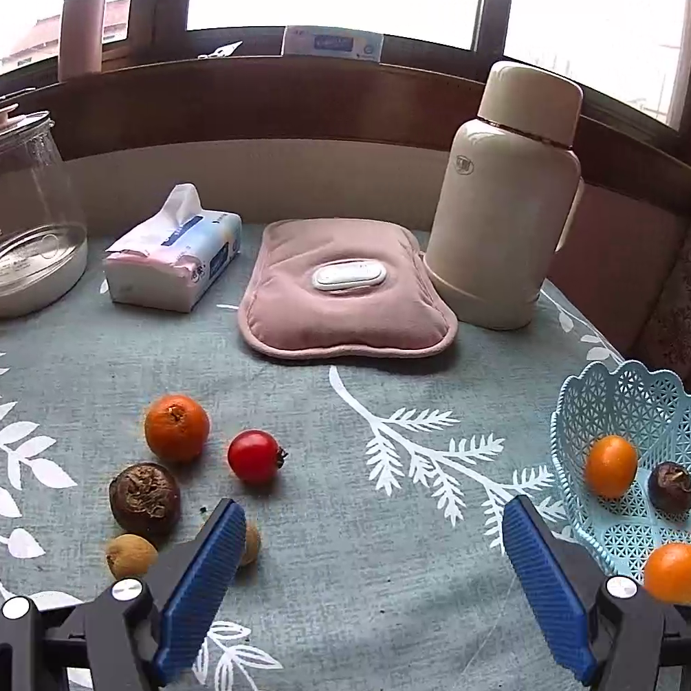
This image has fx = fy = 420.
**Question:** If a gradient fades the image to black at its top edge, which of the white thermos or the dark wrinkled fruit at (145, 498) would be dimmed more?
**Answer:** The white thermos.

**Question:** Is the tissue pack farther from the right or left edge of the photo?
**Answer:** Right.

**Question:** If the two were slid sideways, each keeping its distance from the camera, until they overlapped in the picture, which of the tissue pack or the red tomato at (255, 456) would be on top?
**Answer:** The red tomato.

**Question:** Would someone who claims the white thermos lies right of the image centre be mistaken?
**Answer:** No.

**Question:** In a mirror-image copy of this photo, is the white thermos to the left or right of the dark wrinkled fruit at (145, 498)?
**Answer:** Left.

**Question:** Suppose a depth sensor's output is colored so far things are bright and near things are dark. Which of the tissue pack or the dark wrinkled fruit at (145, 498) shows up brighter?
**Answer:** The tissue pack.

